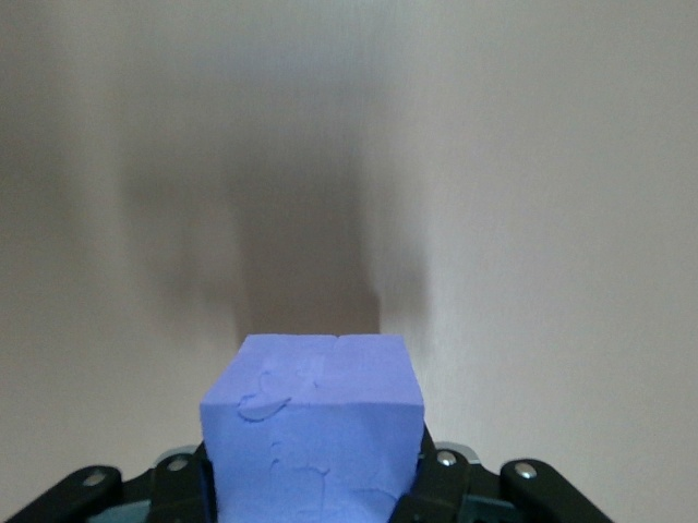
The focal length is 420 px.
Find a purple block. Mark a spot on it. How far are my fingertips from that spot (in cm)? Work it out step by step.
Where the fingertips would meet: at (323, 416), depth ≈ 16.4 cm
Purple block: at (313, 418), depth ≈ 11.1 cm
Ahead = object depth - fingertip depth = 11.1 - 16.4 = -5.3 cm
Right of the fingertips ≈ 0.1 cm
Down from the fingertips ≈ -1.8 cm
Total distance = sqrt(ahead^2 + right^2 + down^2) = sqrt((-5.3)^2 + 0.1^2 + (-1.8)^2) = 5.6 cm
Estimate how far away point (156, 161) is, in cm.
20.1
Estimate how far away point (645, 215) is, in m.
0.207
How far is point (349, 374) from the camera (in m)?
0.131
